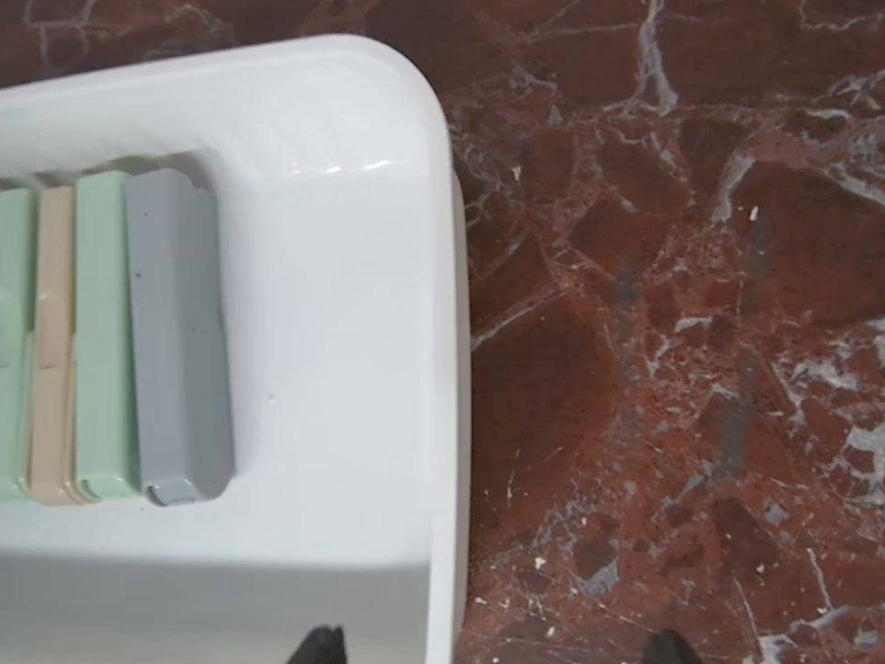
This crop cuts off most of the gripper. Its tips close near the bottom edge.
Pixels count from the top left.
Determine the left-right offset of the white storage box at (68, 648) from the fingertips. Answer in millimeters. No need to be exact. Answer: 199 mm left.
After a 100 mm push forward along its pointing axis, is the end effector still shy of the white storage box? Answer yes or no. Answer: Yes.
